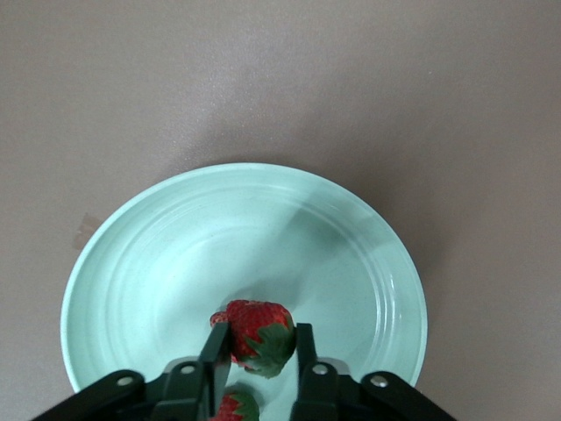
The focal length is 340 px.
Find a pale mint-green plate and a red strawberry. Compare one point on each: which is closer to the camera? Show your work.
Pale mint-green plate: pixel (216, 234), depth ~ 19.2 cm
Red strawberry: pixel (261, 324), depth ~ 14.2 cm
Comparison: 14.2 < 19.2
Closer to the camera: red strawberry
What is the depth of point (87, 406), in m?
0.096
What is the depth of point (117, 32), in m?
0.175
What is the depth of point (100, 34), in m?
0.175
